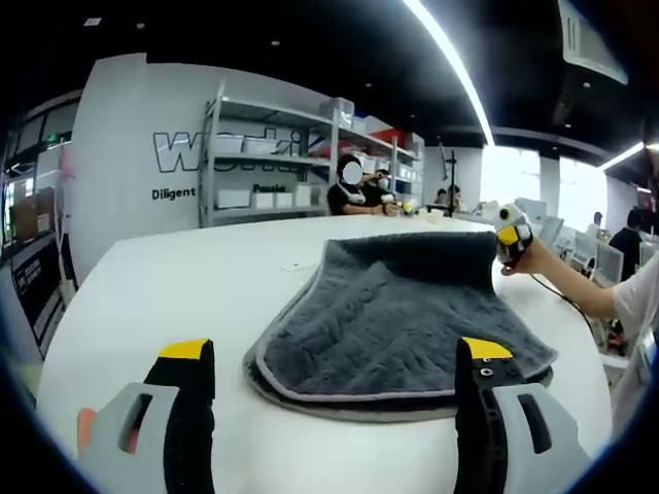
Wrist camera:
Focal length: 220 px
Do you think the spot at pixel 465,140 or the spot at pixel 486,97 is closer to the camera?
Answer: That would be the spot at pixel 486,97.
Please compare the spot at pixel 272,79 and the spot at pixel 378,117 and say which is nearer to the camera.
Answer: The spot at pixel 272,79 is closest.
the camera and the spot at pixel 400,76 less than 4.2 m apart?
Answer: yes
I want to know how far the spot at pixel 304,214 is from the camera. In metres, please.
Answer: Somewhere near 2.91 m.
Find the distance between the spot at pixel 465,140 and the spot at pixel 378,117. In metres, please.
Answer: roughly 2.47 m
